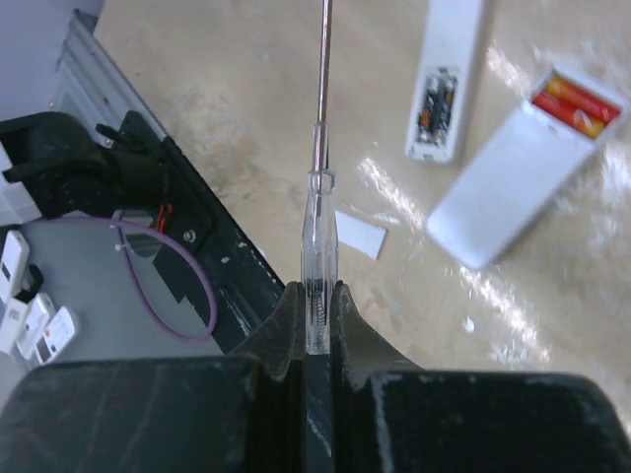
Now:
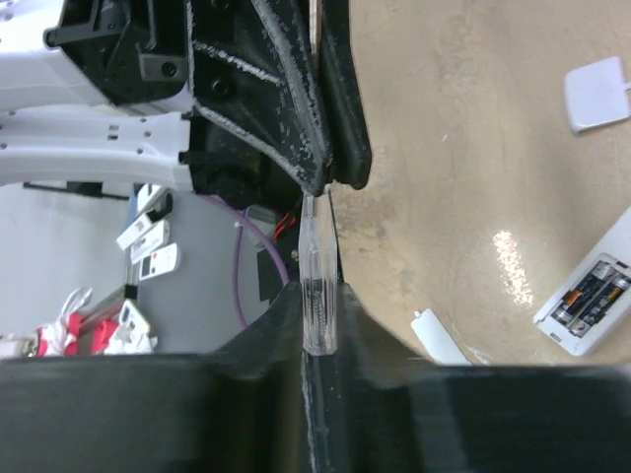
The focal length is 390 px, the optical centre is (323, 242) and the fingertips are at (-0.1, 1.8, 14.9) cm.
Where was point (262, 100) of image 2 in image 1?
out of view
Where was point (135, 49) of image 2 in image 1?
out of view
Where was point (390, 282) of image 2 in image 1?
[284, 206]
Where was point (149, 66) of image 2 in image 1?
out of view
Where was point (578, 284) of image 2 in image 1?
[422, 104]
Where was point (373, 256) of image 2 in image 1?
[257, 195]
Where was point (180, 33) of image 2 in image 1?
out of view
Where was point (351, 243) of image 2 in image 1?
[234, 197]
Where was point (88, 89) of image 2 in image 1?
out of view
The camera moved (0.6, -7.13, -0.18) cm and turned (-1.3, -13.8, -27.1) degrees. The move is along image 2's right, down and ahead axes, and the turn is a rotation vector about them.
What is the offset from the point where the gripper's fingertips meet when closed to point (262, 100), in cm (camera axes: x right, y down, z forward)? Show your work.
Match in image 1: out of view, so can't triangulate
Depth by eye ≈ 13.3 cm
Right of the camera = (x - centre x) × depth / focal length = (262 - 323) × 13.3 / 390 = -2.1 cm
Down from the camera = (y - centre y) × depth / focal length = (100 - 242) × 13.3 / 390 = -4.8 cm
Offset = (right, down, depth) - fingertips = (-2.1, -4.8, 13.3) - (-0.1, 1.8, 14.9) = (-2.0, -6.6, -1.6) cm
Between the fingers? no
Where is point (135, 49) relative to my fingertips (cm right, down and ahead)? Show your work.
Match in image 1: out of view, so can't triangulate
Depth by eye ≈ 22.1 cm
Right of the camera ≈ -10.8 cm
Down from the camera ≈ -11.1 cm
Offset = (right, down, depth) - fingertips = (-10.8, -11.1, 22.1) - (-0.1, 1.8, 14.9) = (-10.7, -12.9, 7.2) cm
Between the fingers? no
